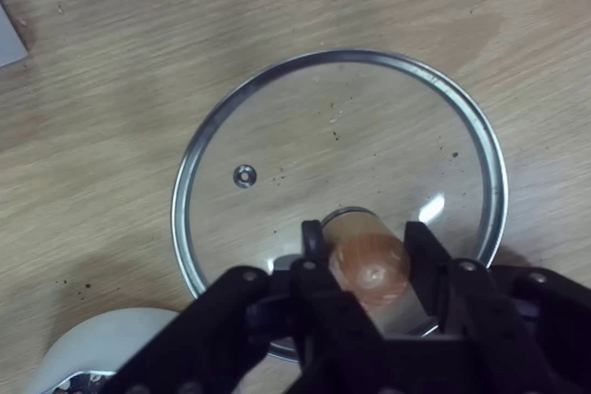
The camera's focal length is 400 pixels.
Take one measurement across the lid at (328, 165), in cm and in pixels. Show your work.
True span ≈ 16.0 cm
Endpoints: (176, 182), (498, 148)
Span in pixels = √((498 - 176)² + (182 - 148)²) = 324 px
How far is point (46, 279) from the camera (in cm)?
29.1
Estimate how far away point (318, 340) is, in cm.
9.6
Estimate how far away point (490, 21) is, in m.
0.286
